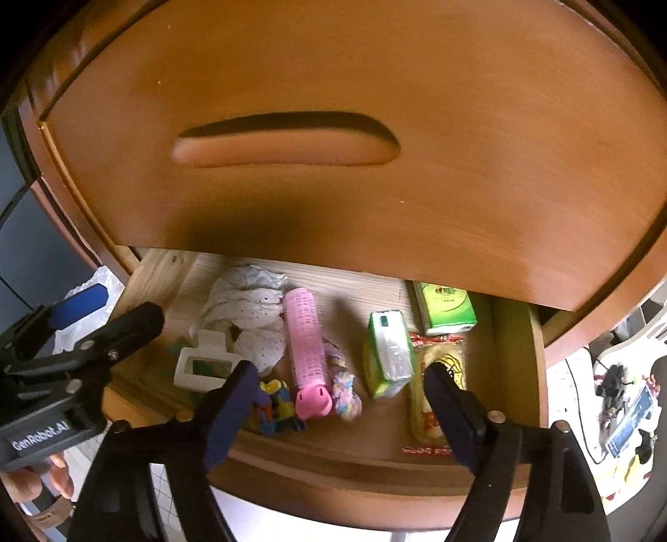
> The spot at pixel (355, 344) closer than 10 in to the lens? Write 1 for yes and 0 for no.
1
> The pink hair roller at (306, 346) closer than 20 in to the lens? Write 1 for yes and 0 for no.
1
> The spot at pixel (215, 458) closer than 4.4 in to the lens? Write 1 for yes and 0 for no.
1
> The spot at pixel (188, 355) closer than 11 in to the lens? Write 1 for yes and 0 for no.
1
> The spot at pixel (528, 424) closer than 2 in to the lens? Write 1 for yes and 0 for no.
0
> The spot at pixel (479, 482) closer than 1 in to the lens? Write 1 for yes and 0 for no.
0
